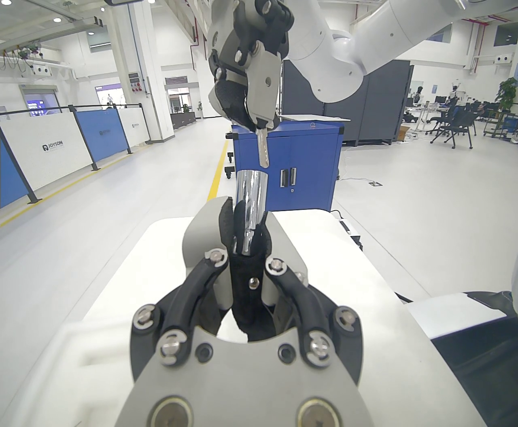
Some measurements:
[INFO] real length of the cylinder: 50 mm
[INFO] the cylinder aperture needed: 17 mm
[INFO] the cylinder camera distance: 115 mm
